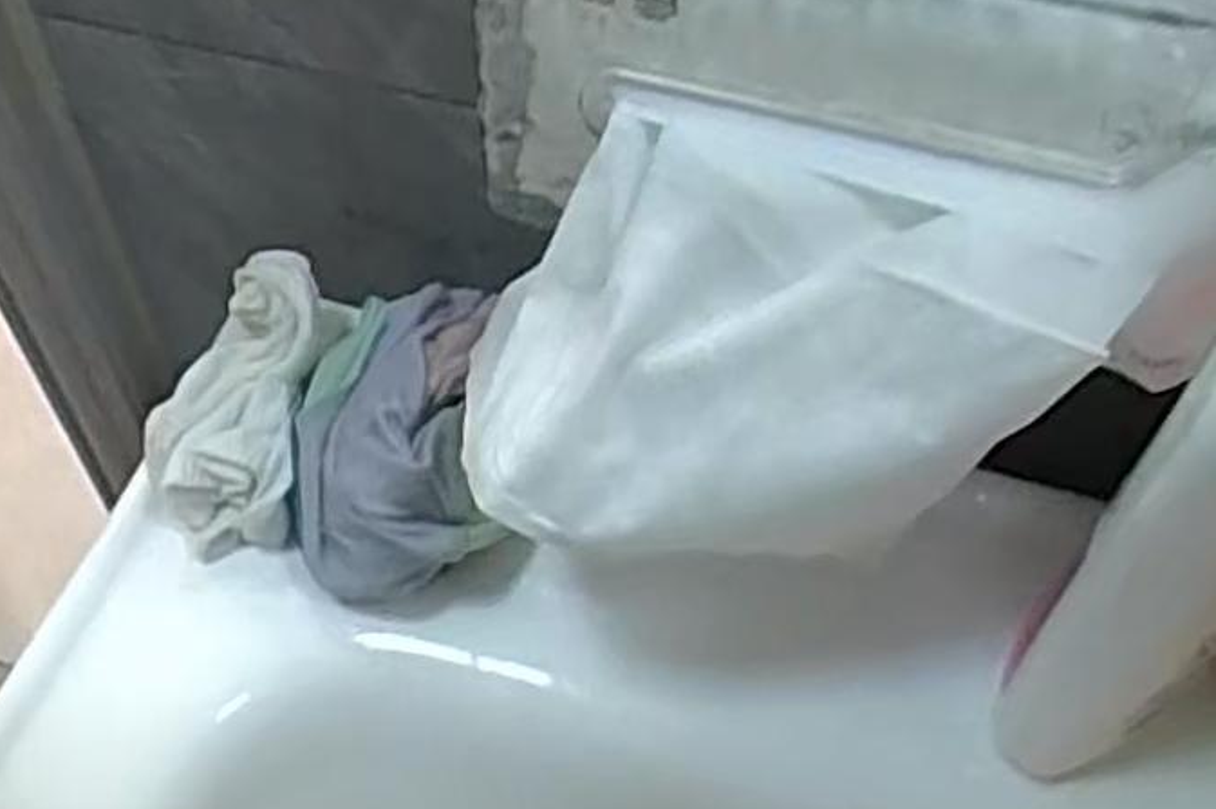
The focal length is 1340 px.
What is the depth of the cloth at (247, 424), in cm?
47.2
